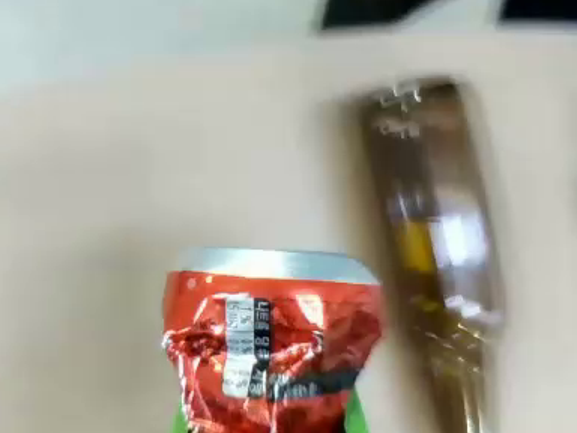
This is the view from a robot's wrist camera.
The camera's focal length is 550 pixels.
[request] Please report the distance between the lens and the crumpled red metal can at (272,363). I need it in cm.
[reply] 11.7 cm
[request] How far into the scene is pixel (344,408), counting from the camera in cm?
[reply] 12.3 cm
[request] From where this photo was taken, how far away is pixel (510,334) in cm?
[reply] 27.6 cm
